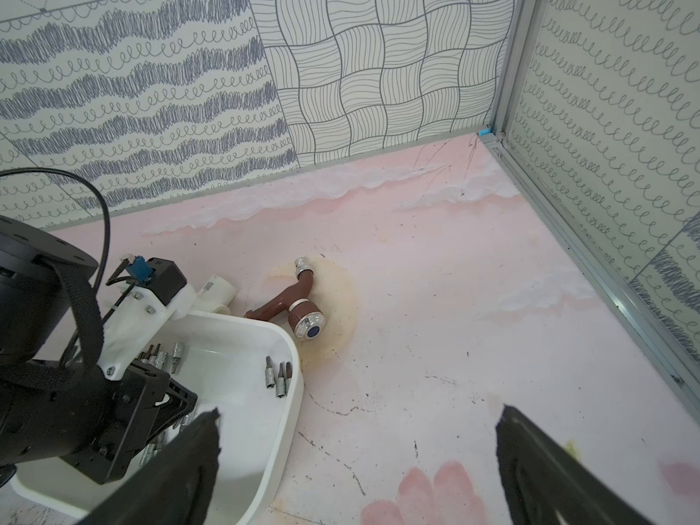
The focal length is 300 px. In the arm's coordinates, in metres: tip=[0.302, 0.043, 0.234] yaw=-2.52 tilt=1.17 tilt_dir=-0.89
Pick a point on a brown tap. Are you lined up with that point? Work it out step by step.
Brown tap: pixel (298, 304)
Spot straight below the gripper: (387, 488)
Offset right in the image ≈ -0.092 m
Offset up in the image ≈ 0.158 m
Image right, in the arm's axes = (cos(yaw), sin(yaw)) = (cos(-2.52), sin(-2.52)) = (-0.813, -0.582)
Image up, in the arm's axes = (-sin(yaw), cos(yaw)) = (0.582, -0.813)
Move = offset right × image right + offset up × image up = -0.092 × (-0.813, -0.582) + 0.158 × (0.582, -0.813) = (0.167, -0.075) m
Target = tip + move = (0.302, 0.043) + (0.167, -0.075) = (0.469, -0.032) m
Length of the move = √(0.167² + (-0.075)²) = 0.183 m
Lined up (within 0.02 m)? 0.183 ≥ 0.02, so no
